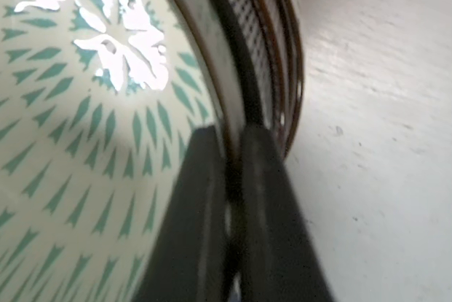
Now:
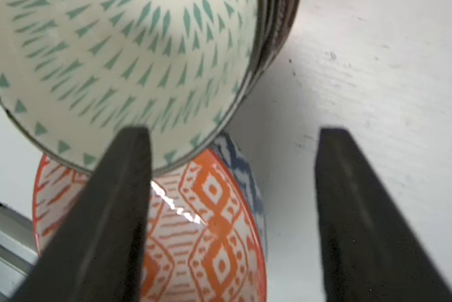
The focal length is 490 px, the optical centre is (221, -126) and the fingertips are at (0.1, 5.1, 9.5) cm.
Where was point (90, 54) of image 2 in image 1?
[5, 173]
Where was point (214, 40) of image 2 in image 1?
[171, 168]
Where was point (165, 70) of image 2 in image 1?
[105, 201]
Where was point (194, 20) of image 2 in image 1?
[147, 131]
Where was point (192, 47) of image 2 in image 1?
[143, 170]
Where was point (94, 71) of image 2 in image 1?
[10, 200]
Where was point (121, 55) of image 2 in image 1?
[47, 173]
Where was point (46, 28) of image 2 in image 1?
out of view
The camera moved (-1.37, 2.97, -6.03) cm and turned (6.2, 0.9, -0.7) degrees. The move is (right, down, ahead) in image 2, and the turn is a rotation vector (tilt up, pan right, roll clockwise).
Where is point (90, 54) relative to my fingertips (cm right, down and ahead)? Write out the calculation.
Match in image 1: (5, 173)
Lens distortion: small
Without the rotation = (5, 173) rotated by (-6.2, -0.9, 0.7) degrees = (-26, 251)
Shift in y = 251 - 54 = 197 px
Pixels from centre = 251 - (-126) = 377 px
Depth = (focal length · move down - pixels from centre · move ahead) / shift = (490 · 2.97 - 377 · (-6.03)) / 197 = (1455.3 - (-2273.31)) / 197 = 3728.61 / 197 = 18.9 cm
Right of the camera ≈ -5.0 cm
Down from the camera ≈ 6.5 cm
Offset = (right, down, depth) - fingertips = (-5.0, 6.5, 18.9) - (0.1, 5.1, 9.5) = (-5.1, 1.4, 9.4) cm
Would closing now pinch that exact spot? no
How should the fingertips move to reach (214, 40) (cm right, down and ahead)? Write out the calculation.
Match in image 1: (171, 168)
Lens distortion: small
Without the rotation = (171, 168) rotated by (-6.2, -0.9, 0.7) degrees = (155, 245)
Shift in y = 245 - 40 = 205 px
Pixels from centre = 245 - (-126) = 371 px
Depth = (focal length · move down - pixels from centre · move ahead) / shift = (490 · 2.97 - 371 · (-6.03)) / 205 = (1455.3 - (-2237.13)) / 205 = 3692.43 / 205 = 18.0 cm
Right of the camera ≈ -0.3 cm
Down from the camera ≈ 5.7 cm
Offset = (right, down, depth) - fingertips = (-0.3, 5.7, 18.0) - (0.1, 5.1, 9.5) = (-0.4, 0.6, 8.5) cm
Would closing now pinch that exact spot? no
